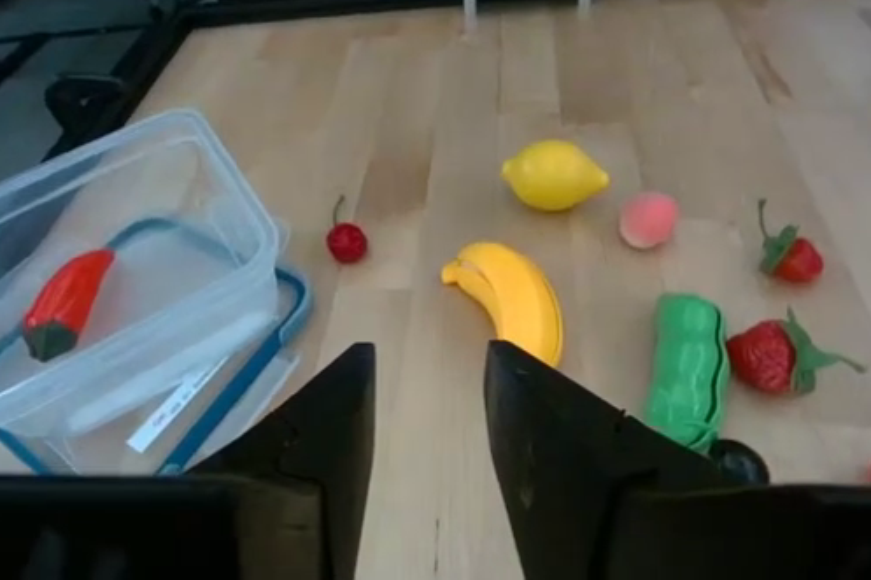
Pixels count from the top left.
Query: How far do I need to slide sideways to line up with the banana?
Result: Right by 0.047 metres.
Query: Determine whether the green pea pod is within 0.14 metres of the end-effector fingertips. Write 1 for yes and 0 for no.
Result: 0
Query: you're the gripper. is the lemon less than 0.5 metres from your fingertips? Write 1 for yes and 0 for no.
Result: 1
Query: How much lateral travel brings the tool tip in line with the red pepper at <58, 311>?
Result: Left by 0.196 metres.
